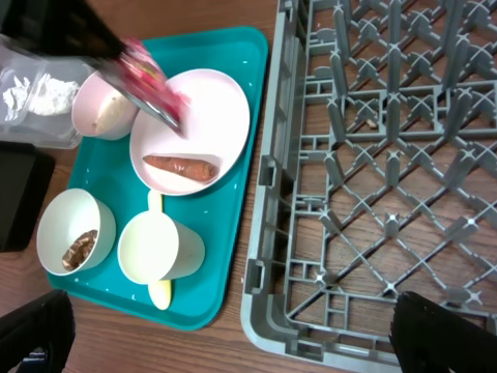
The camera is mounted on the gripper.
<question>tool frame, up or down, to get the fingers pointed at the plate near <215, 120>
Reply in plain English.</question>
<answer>It's down.</answer>
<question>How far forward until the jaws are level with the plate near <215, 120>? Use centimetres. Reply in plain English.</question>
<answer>The plate near <215, 120>: 38.8 cm.</answer>
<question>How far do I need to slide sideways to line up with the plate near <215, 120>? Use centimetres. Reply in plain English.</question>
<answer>It's 2.5 cm left.</answer>
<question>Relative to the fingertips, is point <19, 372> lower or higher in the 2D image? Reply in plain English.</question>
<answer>Point <19, 372> is lower in the 2D image.</answer>
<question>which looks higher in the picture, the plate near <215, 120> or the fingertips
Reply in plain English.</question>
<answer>In the picture, the plate near <215, 120> appears higher than the fingertips.</answer>
